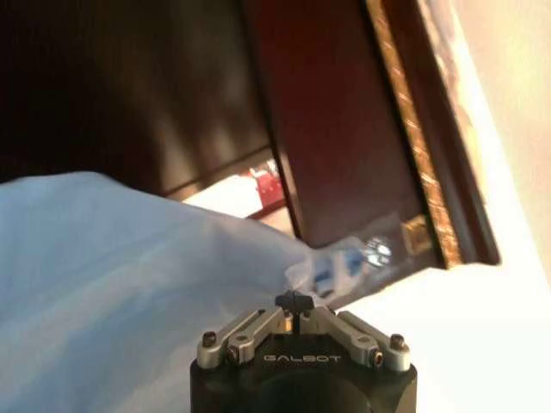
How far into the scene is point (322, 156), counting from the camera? Estimated at 32.8 centimetres.
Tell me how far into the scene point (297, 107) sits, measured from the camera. 33.2 centimetres or so.
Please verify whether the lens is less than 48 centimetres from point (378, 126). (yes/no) yes
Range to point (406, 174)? About 31.8 centimetres from the camera.
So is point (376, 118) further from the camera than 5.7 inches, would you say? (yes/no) yes
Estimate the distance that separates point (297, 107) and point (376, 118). Approximately 9.3 centimetres.
